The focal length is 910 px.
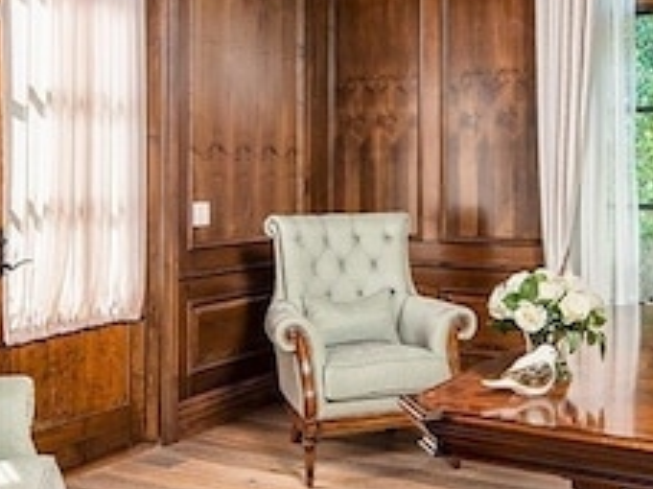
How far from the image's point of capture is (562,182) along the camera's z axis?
4514 mm

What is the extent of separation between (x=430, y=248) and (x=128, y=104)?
1.86m

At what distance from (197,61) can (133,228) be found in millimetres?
893

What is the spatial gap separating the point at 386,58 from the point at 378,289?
4.66 feet

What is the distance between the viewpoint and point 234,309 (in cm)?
499

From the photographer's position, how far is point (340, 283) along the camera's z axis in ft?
15.1

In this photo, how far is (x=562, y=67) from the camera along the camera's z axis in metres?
4.46

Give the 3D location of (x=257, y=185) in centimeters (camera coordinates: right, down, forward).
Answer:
(-36, -34, 507)

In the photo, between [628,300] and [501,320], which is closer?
[501,320]

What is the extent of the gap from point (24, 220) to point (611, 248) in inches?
107

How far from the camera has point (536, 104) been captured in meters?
4.72

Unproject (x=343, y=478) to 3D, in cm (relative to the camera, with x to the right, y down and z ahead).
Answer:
(9, 98, 402)

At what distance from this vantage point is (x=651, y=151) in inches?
177

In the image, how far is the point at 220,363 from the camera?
4.93m

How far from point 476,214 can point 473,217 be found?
2 cm

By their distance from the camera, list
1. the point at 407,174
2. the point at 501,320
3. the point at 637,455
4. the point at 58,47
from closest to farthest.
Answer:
1. the point at 637,455
2. the point at 501,320
3. the point at 58,47
4. the point at 407,174

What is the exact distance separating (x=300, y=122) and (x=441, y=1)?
3.59ft

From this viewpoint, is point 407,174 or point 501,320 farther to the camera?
point 407,174

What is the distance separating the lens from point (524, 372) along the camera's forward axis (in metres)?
2.37

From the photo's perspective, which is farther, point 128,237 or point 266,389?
point 266,389

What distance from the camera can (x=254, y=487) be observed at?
3967 mm

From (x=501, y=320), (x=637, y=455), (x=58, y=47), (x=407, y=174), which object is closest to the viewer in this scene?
(x=637, y=455)

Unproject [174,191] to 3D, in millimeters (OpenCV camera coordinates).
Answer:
(-721, -272, 4506)
